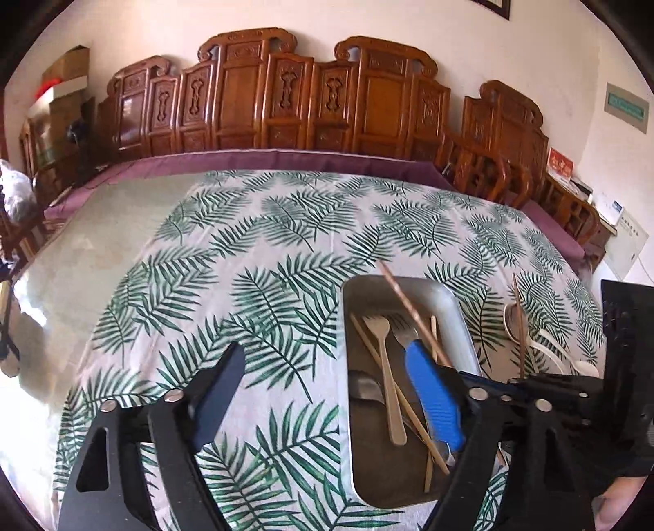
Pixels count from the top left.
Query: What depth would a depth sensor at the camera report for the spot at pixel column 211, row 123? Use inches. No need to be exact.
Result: The camera is separated from the spot at pixel column 211, row 123 by 39 inches.
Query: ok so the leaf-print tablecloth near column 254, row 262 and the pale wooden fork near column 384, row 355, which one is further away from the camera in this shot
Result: Seen from the camera, of the leaf-print tablecloth near column 254, row 262 and the pale wooden fork near column 384, row 355 the further one is the leaf-print tablecloth.
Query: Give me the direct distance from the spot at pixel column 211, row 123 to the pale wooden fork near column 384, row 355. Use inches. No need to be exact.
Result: The estimated distance from the pale wooden fork near column 384, row 355 to the spot at pixel column 211, row 123 is 52 inches.
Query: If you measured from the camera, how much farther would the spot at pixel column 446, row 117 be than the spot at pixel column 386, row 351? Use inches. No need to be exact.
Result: The depth offset of the spot at pixel column 446, row 117 relative to the spot at pixel column 386, row 351 is 29 inches.
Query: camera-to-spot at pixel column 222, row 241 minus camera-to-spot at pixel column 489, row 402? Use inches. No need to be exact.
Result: The spot at pixel column 222, row 241 sits deeper in the scene than the spot at pixel column 489, row 402, by 11 inches.
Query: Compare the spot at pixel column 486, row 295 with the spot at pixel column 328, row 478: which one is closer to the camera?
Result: Between the spot at pixel column 328, row 478 and the spot at pixel column 486, row 295, the nearer to the camera turns out to be the spot at pixel column 328, row 478.
